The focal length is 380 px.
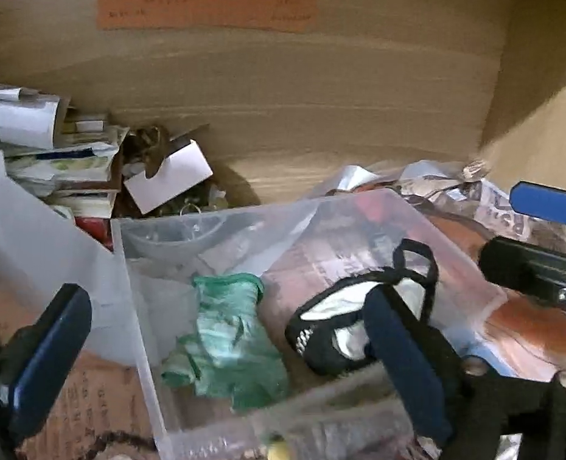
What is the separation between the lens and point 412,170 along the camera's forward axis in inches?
19.36

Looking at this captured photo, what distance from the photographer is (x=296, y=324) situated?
0.27 m

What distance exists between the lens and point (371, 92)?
40.6 cm

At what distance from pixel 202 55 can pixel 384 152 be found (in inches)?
10.33

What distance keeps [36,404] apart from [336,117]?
0.40 metres

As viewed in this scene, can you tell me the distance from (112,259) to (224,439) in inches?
7.08

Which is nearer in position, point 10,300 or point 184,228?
point 10,300

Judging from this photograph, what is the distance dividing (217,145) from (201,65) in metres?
0.09

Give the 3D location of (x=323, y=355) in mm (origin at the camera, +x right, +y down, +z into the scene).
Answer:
(29, 85, 243)

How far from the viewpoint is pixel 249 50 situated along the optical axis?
330 mm

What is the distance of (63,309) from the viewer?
8.8cm

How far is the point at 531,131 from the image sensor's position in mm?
422

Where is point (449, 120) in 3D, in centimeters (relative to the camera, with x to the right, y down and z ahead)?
(23.7, -14.5, 47.2)

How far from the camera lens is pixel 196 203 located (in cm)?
33.9

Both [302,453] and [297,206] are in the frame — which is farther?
[297,206]

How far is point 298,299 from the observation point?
32.1cm

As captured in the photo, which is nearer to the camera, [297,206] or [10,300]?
[10,300]

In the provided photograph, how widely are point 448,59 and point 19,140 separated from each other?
47.2 centimetres

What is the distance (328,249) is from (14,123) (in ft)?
0.99

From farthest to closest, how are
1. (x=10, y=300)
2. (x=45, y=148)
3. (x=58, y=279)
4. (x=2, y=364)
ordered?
(x=58, y=279)
(x=45, y=148)
(x=10, y=300)
(x=2, y=364)

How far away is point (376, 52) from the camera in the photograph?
0.38 meters

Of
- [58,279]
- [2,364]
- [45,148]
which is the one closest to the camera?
[2,364]

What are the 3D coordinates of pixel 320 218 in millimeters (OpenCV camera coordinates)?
(38, -11, 377)
